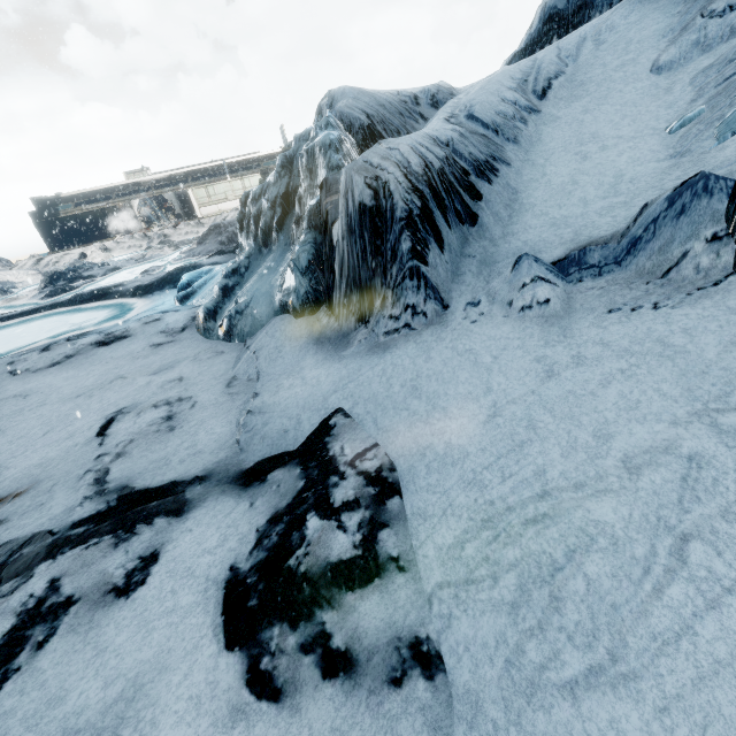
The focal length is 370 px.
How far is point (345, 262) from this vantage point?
20.8 ft

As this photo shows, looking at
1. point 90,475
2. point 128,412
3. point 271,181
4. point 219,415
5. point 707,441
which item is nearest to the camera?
point 707,441

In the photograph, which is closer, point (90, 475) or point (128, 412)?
point (90, 475)

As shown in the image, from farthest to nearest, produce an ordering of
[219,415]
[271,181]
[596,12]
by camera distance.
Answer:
[596,12]
[271,181]
[219,415]

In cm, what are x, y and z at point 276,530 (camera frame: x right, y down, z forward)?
(-88, 156, 352)

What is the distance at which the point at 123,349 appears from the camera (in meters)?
10.3

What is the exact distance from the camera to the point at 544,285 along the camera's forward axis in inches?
172

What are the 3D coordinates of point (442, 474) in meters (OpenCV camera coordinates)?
(0.70, 1.01, 3.48)

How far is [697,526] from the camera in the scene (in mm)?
2301

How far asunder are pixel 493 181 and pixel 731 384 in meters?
4.69

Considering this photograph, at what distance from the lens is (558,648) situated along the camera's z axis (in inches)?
88.9

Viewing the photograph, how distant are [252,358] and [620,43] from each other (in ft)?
32.3

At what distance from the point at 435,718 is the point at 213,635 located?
176 centimetres

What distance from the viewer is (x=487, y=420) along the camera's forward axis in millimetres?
3684

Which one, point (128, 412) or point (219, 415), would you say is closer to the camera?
point (219, 415)

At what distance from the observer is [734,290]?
125 inches

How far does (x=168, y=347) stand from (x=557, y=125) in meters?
10.2

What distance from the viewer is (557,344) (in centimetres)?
393

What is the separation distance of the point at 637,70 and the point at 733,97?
2.66 m

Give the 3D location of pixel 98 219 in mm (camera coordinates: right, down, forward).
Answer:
(-25740, -14215, 35125)

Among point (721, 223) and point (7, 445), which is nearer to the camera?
point (721, 223)

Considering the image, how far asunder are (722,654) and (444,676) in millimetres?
1533

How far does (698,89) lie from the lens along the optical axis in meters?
5.36
